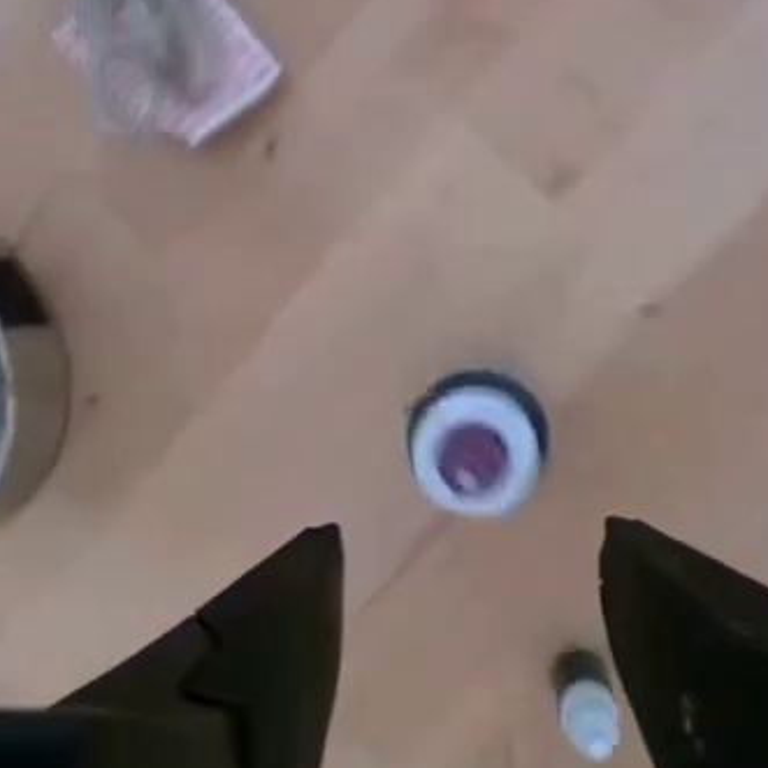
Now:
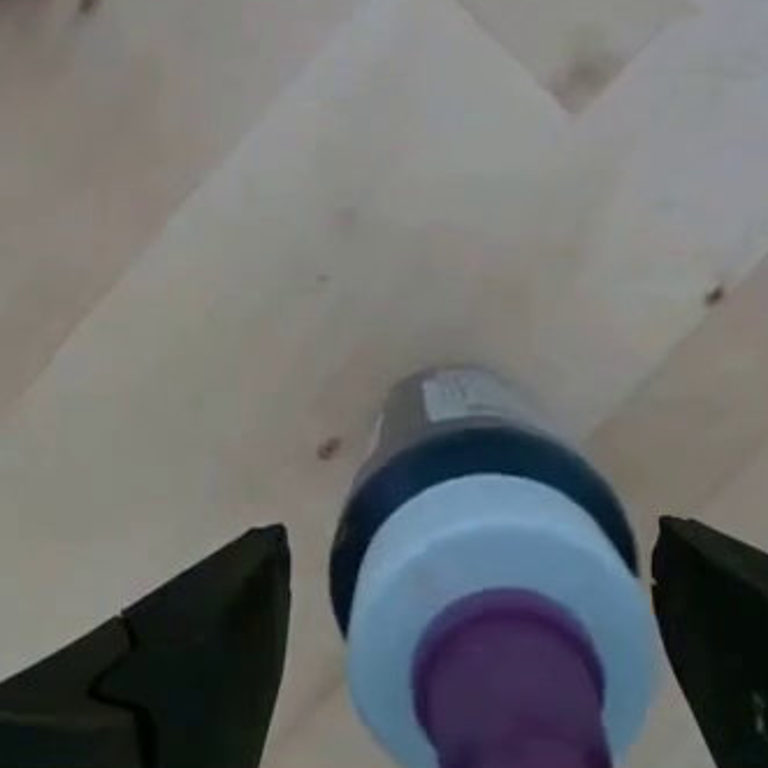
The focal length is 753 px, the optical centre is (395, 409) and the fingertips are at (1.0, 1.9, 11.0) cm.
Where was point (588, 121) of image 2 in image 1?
[563, 207]
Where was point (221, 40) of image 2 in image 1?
[348, 167]
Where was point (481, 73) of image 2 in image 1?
[498, 181]
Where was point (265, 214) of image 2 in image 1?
[372, 270]
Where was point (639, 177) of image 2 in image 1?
[597, 239]
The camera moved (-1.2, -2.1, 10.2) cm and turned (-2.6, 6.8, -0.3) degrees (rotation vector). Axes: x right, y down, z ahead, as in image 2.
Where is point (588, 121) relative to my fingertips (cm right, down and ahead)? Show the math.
Match in image 1: (563, 207)
Lens distortion: small
Corrected for the turn = (563, 207) rotated by (2.6, -6.8, 0.3) degrees = (474, 175)
Disparity in x = 474 - 588 = -114 px
Pixels from centre = 474 - 395 = 79 px
Depth = (focal length × move right - pixels from centre × move ahead) / disparity = (753 × (-1.2) - 79 × 10.2) / (-114) = (-903.6 - 805.8) / (-114) = -1709.4 / (-114) = 15.0 cm
Right of the camera = (x - centre x) × depth / focal length = (588 - 395) × 15.0 / 753 = 3.8 cm
Down from the camera = (y - centre y) × depth / focal length = (121 - 409) × 15.0 / 753 = -5.7 cm
Offset = (right, down, depth) - fingertips = (3.8, -5.7, 15.0) - (1.0, 1.9, 11.0) = (2.8, -7.6, 4.0) cm
Between the fingers? no
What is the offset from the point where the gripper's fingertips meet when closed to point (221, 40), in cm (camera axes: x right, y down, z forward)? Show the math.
Match in image 1: (348, 167)
Lens distortion: small
Corrected for the turn = (348, 167) rotated by (2.6, -6.8, 0.3) degrees = (257, 124)
Disparity in y = 124 - 40 = 84 px
Pixels from centre = 124 - 409 = -285 px
Depth = (focal length × move down - pixels from centre × move ahead) / disparity = (753 × (-2.1) - (-285) × 10.2) / 84 = (-1581.3 - (-2907)) / 84 = 1325.7 / 84 = 15.8 cm
Right of the camera = (x - centre x) × depth / focal length = (221 - 395) × 15.8 / 753 = -3.7 cm
Down from the camera = (y - centre y) × depth / focal length = (40 - 409) × 15.8 / 753 = -7.7 cm
Offset = (right, down, depth) - fingertips = (-3.7, -7.7, 15.8) - (1.0, 1.9, 11.0) = (-4.7, -9.6, 4.8) cm
Between the fingers? no
